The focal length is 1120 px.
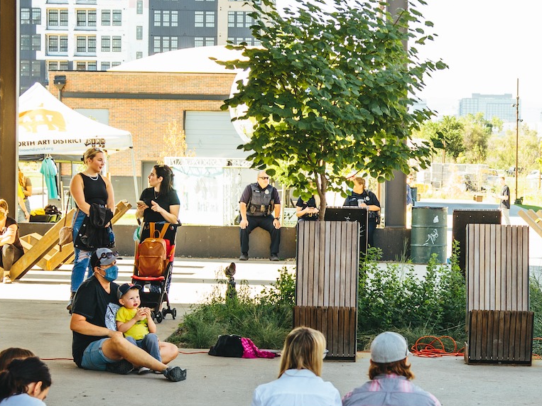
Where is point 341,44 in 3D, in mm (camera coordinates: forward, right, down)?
(12355, 776, -1745)

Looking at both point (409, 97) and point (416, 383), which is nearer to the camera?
point (416, 383)

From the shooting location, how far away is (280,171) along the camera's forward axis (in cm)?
1322

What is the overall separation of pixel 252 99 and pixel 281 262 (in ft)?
34.8

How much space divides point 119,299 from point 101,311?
20cm

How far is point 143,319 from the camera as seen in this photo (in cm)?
1025

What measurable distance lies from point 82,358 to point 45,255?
8.69 metres

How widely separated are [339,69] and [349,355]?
10.2 feet

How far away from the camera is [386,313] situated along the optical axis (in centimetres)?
1246

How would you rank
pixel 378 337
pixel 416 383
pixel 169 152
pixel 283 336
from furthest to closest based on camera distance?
pixel 169 152
pixel 283 336
pixel 416 383
pixel 378 337

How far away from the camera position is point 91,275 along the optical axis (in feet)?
33.5

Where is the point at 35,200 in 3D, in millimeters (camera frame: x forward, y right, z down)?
(52963, -10922, -109)

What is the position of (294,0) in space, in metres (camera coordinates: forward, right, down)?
(12.76, 0.27, -2.30)

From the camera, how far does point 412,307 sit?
41.4ft

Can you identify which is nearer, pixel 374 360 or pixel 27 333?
pixel 374 360

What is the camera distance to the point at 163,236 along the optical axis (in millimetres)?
13613

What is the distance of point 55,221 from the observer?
23.3 m

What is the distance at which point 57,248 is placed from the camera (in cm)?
1889

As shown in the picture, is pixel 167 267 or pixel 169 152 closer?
pixel 167 267

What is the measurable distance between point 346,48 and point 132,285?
11.4 ft

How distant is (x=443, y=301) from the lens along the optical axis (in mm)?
12544

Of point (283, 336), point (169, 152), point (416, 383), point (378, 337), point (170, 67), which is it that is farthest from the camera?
point (169, 152)

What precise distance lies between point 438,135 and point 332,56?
5.28 feet
